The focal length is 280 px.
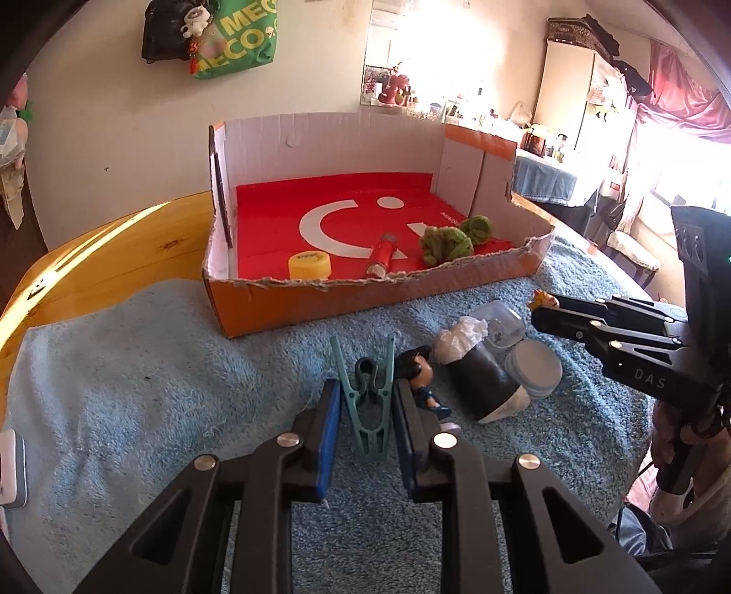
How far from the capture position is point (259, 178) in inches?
10.57

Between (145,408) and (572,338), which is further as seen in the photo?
(572,338)

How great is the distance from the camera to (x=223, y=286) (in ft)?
0.411

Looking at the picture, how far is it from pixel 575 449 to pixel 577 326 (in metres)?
0.075

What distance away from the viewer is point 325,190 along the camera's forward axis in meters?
0.306

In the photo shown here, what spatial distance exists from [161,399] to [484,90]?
5.712ft

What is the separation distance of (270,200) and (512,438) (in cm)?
31.6

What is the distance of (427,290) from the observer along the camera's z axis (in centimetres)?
18.8

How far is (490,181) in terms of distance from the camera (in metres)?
0.264

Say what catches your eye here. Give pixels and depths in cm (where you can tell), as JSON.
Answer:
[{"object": "wooden desk", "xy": [100, 255]}, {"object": "blue towel", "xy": [137, 388], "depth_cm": 11.8}]

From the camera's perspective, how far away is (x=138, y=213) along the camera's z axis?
305 millimetres

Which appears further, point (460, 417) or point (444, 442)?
point (460, 417)

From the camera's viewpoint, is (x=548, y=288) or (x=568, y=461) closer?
(x=568, y=461)

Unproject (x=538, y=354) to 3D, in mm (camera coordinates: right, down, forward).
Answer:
(109, 23, 153)

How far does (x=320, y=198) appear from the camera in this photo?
30.5cm

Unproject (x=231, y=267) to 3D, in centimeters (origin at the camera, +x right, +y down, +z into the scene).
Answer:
(-10.6, -4.0, 20.0)

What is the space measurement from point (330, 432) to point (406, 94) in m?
1.387

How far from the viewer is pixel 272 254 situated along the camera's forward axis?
8.57 inches
